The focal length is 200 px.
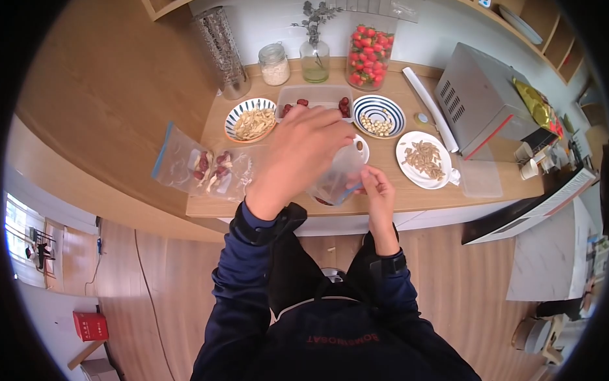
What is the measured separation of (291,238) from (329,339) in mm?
565

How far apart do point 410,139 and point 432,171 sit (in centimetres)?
12.0

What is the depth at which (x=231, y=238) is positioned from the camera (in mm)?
272

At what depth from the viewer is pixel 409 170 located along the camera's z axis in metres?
0.50

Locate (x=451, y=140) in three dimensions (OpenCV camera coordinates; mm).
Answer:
(469, -161, 498)

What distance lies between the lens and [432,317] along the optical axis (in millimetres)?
980

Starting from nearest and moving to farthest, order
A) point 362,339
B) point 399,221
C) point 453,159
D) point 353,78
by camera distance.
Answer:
point 362,339 < point 453,159 < point 353,78 < point 399,221

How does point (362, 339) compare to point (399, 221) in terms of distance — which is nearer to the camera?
point (362, 339)

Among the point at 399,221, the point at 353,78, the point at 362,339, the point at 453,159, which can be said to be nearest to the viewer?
the point at 362,339

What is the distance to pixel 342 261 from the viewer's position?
3.910 feet

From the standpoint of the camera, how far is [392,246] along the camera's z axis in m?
0.36

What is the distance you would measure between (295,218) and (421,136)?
49.9 cm

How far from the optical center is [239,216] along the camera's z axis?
261mm

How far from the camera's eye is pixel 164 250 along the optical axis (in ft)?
3.92

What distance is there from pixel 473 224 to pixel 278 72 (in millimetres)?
1586

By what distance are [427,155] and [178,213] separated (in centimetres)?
75.7

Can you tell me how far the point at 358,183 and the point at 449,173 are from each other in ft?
1.07

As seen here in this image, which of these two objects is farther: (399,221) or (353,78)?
(399,221)

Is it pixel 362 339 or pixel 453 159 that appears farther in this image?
pixel 453 159

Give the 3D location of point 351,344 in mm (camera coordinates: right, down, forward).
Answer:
(75, 258, 255)

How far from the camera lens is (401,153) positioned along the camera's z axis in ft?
1.70

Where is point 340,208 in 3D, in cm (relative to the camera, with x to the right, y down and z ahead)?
(8.8, 4.4, 48.3)

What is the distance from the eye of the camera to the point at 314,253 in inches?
48.95
